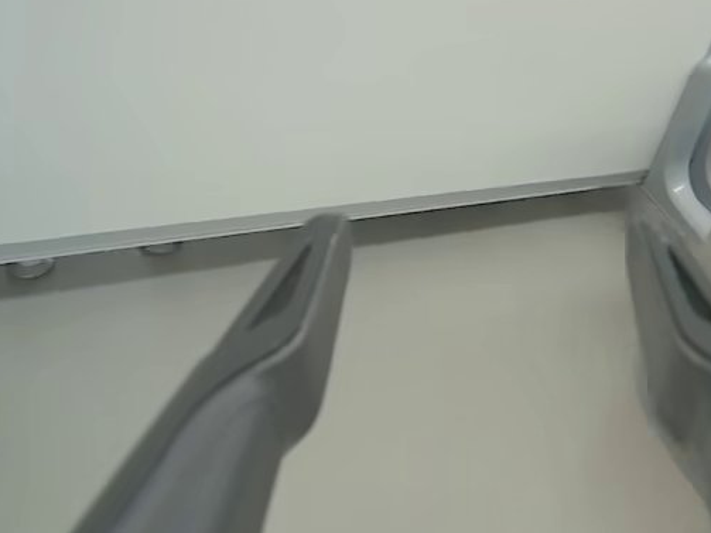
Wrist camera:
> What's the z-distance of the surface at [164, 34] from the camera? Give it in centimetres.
49.2 cm
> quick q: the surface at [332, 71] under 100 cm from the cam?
yes
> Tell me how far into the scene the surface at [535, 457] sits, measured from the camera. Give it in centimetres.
58.4 cm
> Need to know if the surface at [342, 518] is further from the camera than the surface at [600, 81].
no
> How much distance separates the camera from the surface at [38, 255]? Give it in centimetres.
59.5 cm
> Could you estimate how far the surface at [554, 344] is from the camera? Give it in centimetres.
67.5 cm
